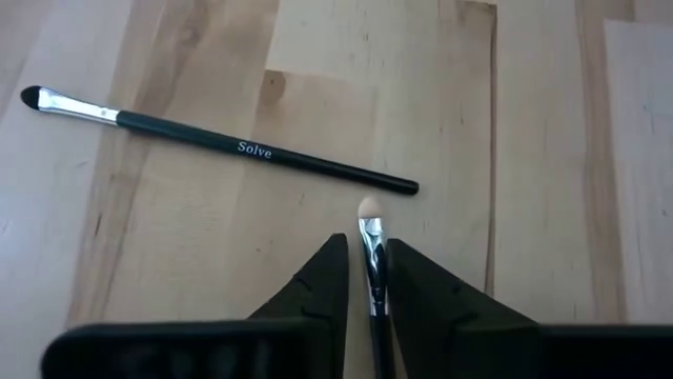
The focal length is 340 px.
(1) Operator question: how far should I jog the arm left/right and up/down to center on the silver ferrule seen at 55,103?
Solution: 110mm left / 44mm up
(2) Along the approach vector, what's the offset from the TCP to the silver ferrule seen at 55,103?
Solution: 24mm
